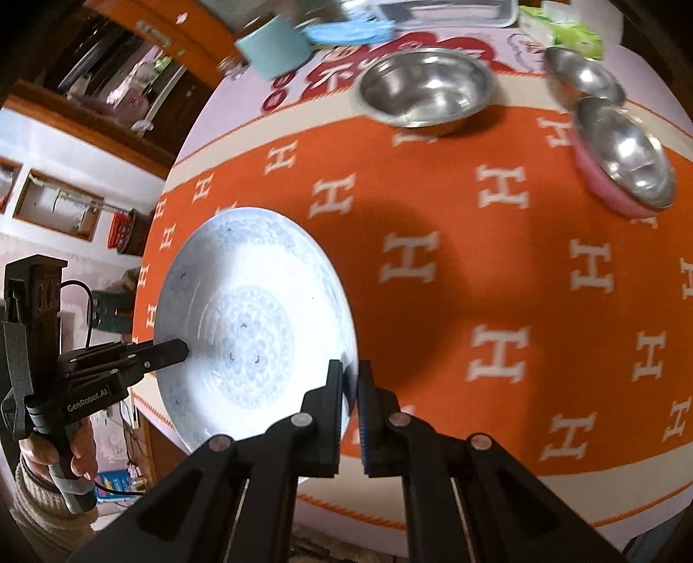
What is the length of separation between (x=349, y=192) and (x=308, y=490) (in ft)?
1.035

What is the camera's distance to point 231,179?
1.129ft

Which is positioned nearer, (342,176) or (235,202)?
(342,176)

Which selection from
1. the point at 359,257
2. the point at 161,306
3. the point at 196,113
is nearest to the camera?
the point at 161,306

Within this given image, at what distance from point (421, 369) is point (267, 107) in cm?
45.9

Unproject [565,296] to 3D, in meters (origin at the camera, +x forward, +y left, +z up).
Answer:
(0.163, -0.179, 0.001)

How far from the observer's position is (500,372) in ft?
0.583

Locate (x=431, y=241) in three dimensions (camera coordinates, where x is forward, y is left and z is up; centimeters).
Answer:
(21.6, -7.2, 4.8)

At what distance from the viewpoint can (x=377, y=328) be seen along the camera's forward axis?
0.735ft

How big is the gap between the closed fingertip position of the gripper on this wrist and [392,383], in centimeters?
9.6

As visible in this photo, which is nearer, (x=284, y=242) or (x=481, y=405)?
(x=284, y=242)

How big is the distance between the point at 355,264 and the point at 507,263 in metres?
0.135

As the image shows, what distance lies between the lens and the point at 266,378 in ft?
0.517

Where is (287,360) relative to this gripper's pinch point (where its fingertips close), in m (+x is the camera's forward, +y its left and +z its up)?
(0.022, 0.037, -0.001)

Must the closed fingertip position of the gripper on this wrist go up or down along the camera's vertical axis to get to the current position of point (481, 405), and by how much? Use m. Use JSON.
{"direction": "down", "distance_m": 0.049}

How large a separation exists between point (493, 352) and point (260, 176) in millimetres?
337

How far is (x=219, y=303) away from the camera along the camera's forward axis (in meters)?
0.180

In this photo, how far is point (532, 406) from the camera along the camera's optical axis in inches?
6.33

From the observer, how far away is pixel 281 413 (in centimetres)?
15.3

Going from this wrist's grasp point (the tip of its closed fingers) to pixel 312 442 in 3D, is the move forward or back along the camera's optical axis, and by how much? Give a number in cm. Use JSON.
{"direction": "back", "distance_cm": 5.8}

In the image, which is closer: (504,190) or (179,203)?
(504,190)

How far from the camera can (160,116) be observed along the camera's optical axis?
33.84 inches

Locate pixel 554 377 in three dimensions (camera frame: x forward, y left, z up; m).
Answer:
(0.157, -0.166, -0.064)

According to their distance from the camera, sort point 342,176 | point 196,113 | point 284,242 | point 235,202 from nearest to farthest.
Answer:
point 284,242 → point 342,176 → point 235,202 → point 196,113

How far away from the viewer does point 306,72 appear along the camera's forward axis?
1.109 ft

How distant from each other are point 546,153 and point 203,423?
395 mm

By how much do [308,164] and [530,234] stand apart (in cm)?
25.1
